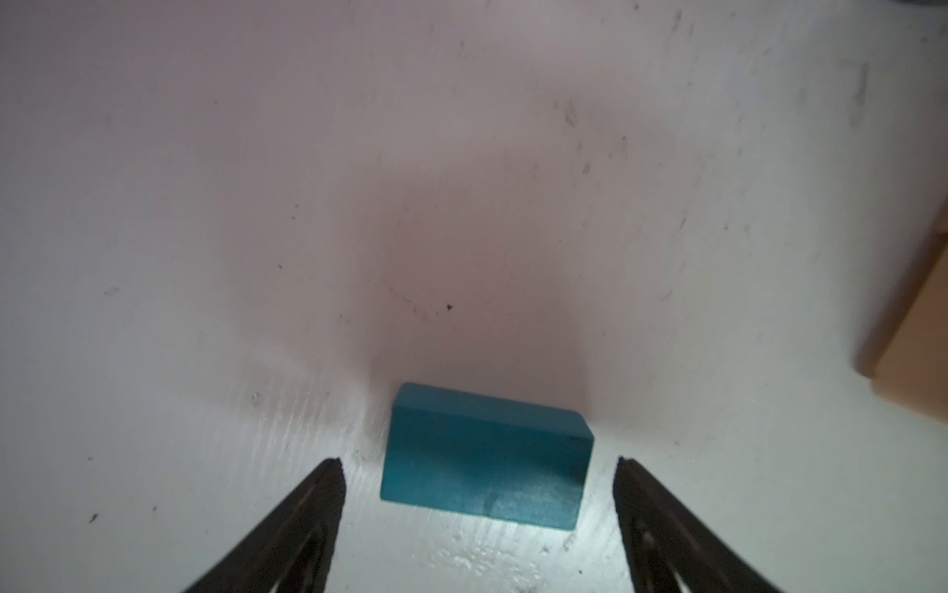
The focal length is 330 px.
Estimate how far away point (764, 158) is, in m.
0.096
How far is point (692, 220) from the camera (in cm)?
9.8
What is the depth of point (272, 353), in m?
0.106
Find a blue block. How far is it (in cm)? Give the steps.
Position in the image: (479, 455)
Opposite edges: (388, 440), (586, 472)
Apparent size = √((586 − 388)² + (472 − 440)²) = 201 px
Actual size ≈ 5.8 cm
Depth = focal length × actual size ÷ apparent size = 330 × 5.8 ÷ 201 = 9.5 cm
